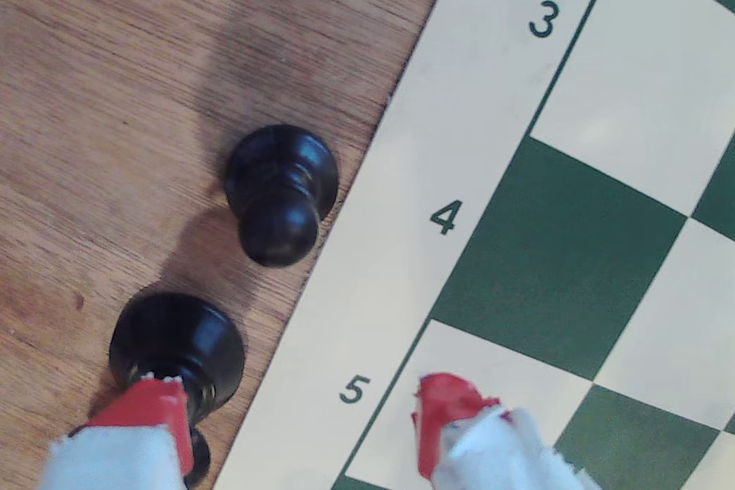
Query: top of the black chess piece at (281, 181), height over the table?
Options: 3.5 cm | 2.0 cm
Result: 2.0 cm
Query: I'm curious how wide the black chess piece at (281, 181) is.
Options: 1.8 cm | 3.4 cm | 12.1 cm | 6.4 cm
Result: 1.8 cm
